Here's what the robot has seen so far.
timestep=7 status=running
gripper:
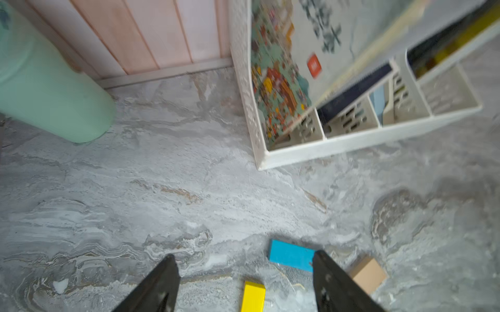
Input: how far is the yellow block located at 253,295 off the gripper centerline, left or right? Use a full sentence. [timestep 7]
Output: To line the gripper up with the yellow block located at 253,295, it needs to move 0.5 inches to the right.
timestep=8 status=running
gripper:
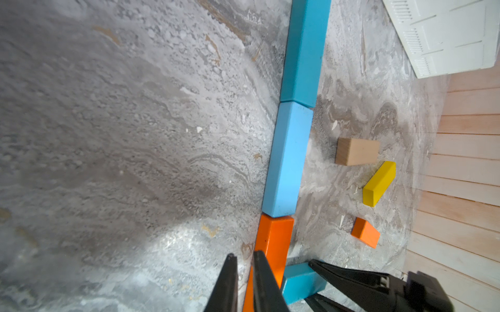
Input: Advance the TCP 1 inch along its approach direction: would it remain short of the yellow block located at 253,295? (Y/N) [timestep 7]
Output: Y
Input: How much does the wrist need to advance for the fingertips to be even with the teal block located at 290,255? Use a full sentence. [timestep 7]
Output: The along-axis distance from the fingertips to the teal block located at 290,255 works out to 4.4 inches.
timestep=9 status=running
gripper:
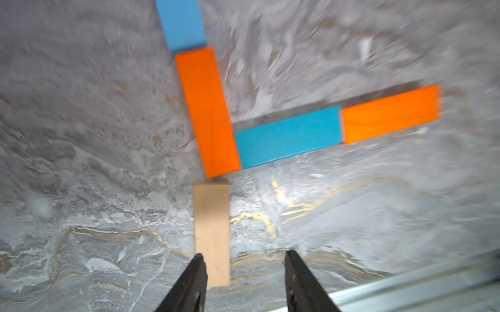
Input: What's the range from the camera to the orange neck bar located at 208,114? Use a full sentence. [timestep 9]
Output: Seen from the camera, the orange neck bar located at 208,114 lies at a depth of 5.1 inches.
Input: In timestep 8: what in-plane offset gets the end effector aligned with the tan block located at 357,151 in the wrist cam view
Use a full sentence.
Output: To point right at the tan block located at 357,151, I need to shift 5.2 inches to the right and 0.1 inches up.
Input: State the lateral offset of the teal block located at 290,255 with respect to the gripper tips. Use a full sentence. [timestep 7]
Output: The sideways correction needed to align the end effector with the teal block located at 290,255 is 2.7 inches to the right.
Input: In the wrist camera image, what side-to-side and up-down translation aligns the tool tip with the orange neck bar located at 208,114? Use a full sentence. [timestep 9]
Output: The horizontal and vertical correction to target the orange neck bar located at 208,114 is 1.1 inches to the left and 2.3 inches up.
